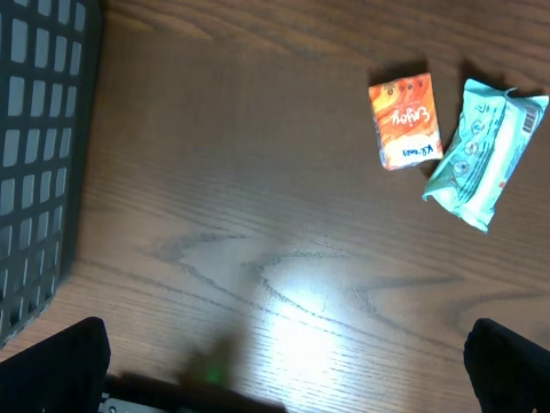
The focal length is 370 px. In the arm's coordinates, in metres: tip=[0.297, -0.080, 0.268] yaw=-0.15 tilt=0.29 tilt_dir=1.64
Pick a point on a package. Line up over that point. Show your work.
Package: at (501, 118)
Where the gripper would land: (302, 192)
Offset right in the image ≈ 0.170 m
Offset up in the image ≈ 0.073 m
Image right, in the arm's axes = (cos(yaw), sin(yaw)) = (cos(-0.15), sin(-0.15)) = (0.989, -0.149)
Image up, in the arm's axes = (-sin(yaw), cos(yaw)) = (0.149, 0.989)
Move = offset right * image right + offset up * image up = 0.170 * (0.989, -0.149) + 0.073 * (0.149, 0.989) = (0.179, 0.047) m
Goal = tip + move = (0.297, -0.080) + (0.179, 0.047) = (0.476, -0.033) m
Distance to move = sqrt(0.179^2 + 0.047^2) = 0.185 m
Lined up already (within 0.02 m)? 0.185 >= 0.02, so no
